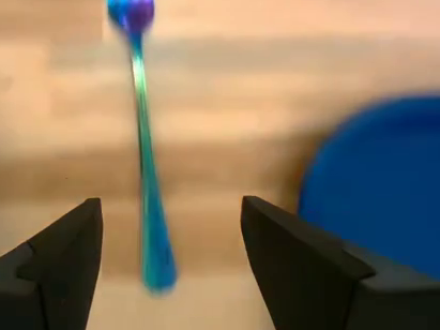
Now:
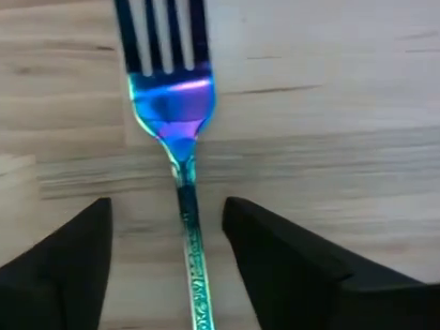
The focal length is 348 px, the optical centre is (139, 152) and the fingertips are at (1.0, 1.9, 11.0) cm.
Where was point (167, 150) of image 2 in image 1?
[128, 45]
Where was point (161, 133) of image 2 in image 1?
[124, 31]
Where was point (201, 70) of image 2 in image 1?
out of view
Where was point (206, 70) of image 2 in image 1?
out of view
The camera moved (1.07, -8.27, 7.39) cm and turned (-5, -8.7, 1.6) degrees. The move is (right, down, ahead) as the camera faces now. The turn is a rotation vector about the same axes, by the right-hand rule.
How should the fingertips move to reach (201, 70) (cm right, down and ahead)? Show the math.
Match in image 1: out of view, so can't triangulate
Estimated depth ≈ 10.1 cm
Right of the camera = (x − centre x) × depth / focal length = (201 − 139) × 10.1 / 348 = 1.8 cm
Down from the camera = (y − centre y) × depth / focal length = (70 − 152) × 10.1 / 348 = -2.4 cm
Offset = (right, down, depth) − fingertips = (1.8, -2.4, 10.1) − (1.0, 1.9, 11.0) = (0.8, -4.3, -0.9) cm
Would closing now pinch that exact spot? no
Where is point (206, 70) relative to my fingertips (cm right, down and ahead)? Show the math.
Match in image 1: out of view, so can't triangulate
Estimated depth ≈ 10.1 cm
Right of the camera = (x − centre x) × depth / focal length = (206 − 139) × 10.1 / 348 = 1.9 cm
Down from the camera = (y − centre y) × depth / focal length = (70 − 152) × 10.1 / 348 = -2.4 cm
Offset = (right, down, depth) − fingertips = (1.9, -2.4, 10.1) − (1.0, 1.9, 11.0) = (0.9, -4.3, -0.9) cm
Would closing now pinch that exact spot? no
